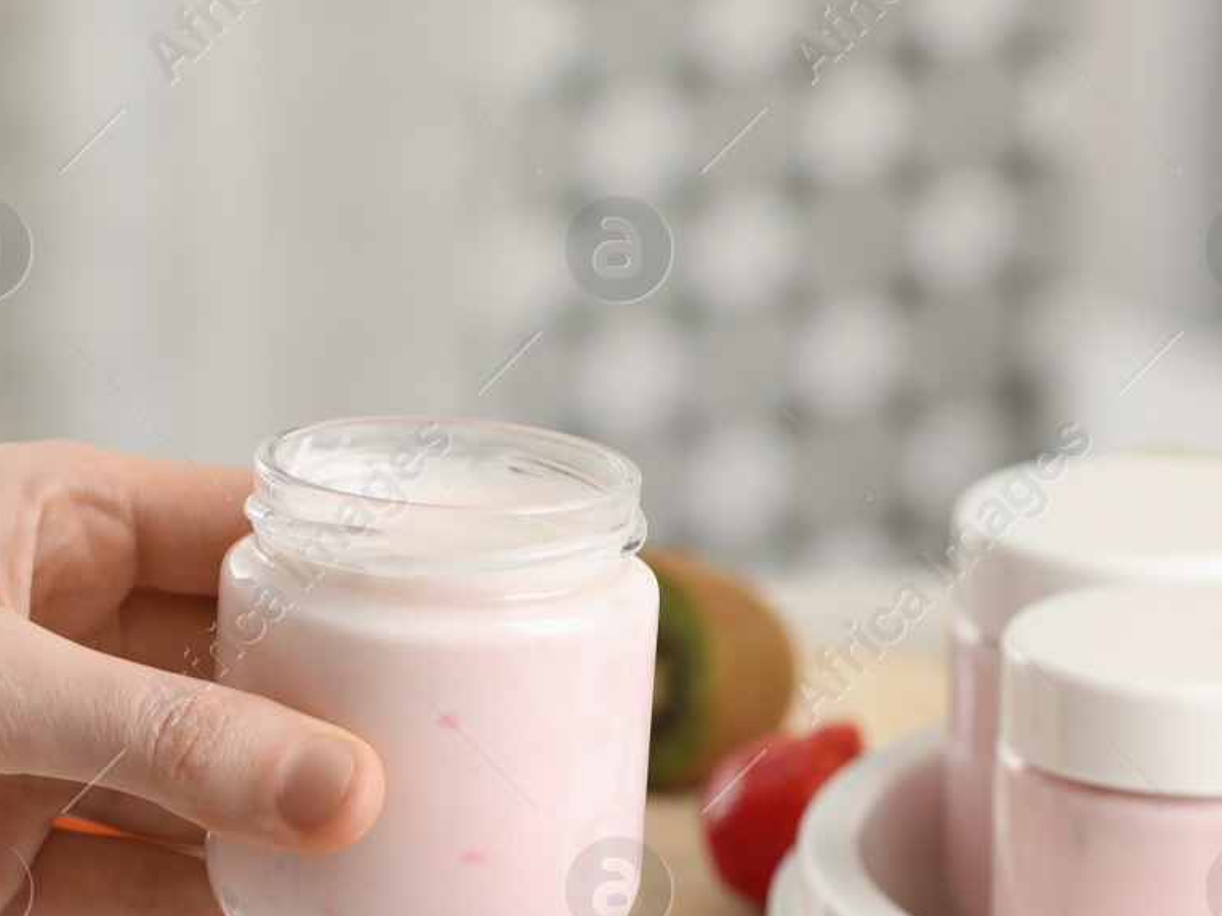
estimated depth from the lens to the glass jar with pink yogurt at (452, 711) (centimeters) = 55
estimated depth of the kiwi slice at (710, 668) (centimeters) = 84
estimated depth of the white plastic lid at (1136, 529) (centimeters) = 66
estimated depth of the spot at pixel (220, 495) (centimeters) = 64
